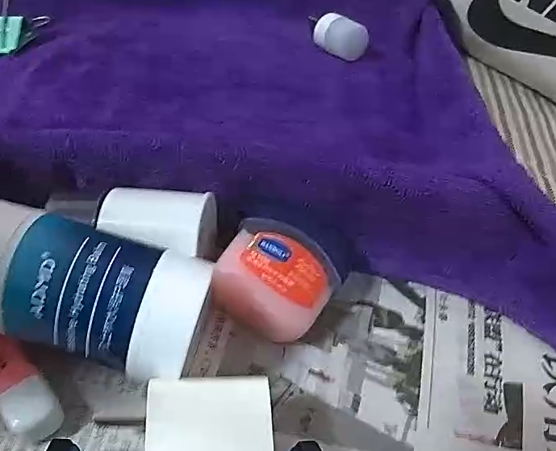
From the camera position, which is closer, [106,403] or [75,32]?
[106,403]

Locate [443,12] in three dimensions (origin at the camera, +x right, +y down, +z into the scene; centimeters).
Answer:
(10.3, -13.2, 27.2)

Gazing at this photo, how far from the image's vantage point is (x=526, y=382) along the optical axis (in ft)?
0.46

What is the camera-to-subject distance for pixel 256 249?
0.467 ft

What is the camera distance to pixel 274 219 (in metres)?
0.15

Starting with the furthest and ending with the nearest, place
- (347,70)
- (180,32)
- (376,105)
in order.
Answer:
1. (180,32)
2. (347,70)
3. (376,105)

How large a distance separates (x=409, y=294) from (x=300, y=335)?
0.04m

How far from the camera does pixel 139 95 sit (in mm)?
228

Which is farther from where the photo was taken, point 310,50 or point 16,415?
point 310,50

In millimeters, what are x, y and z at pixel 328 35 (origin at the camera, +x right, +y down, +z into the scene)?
(30, -104, 257)

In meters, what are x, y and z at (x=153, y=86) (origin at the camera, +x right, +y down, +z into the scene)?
(-0.058, -0.070, 0.235)

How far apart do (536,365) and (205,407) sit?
0.11 m

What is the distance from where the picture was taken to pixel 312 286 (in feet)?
0.46

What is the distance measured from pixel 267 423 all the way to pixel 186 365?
0.03 m

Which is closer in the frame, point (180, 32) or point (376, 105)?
point (376, 105)

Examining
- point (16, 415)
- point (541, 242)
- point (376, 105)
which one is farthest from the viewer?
point (376, 105)

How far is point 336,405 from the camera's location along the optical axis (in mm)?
132

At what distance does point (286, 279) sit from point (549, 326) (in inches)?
3.61

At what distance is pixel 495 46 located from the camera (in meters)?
0.28

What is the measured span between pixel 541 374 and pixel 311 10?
9.54 inches

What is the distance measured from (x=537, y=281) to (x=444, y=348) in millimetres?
39

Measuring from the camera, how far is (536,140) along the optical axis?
245mm

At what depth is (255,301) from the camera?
13.6 cm
